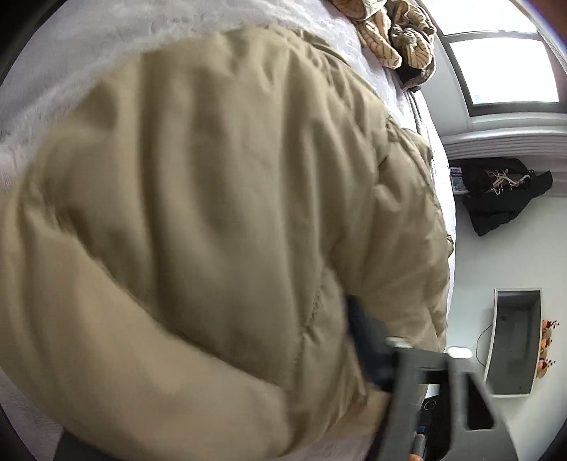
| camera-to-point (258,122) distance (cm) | 6.3 |
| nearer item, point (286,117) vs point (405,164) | point (286,117) |
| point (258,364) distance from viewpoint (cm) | 6.7 |
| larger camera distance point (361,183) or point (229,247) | point (361,183) |
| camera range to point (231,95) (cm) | 5.6 |
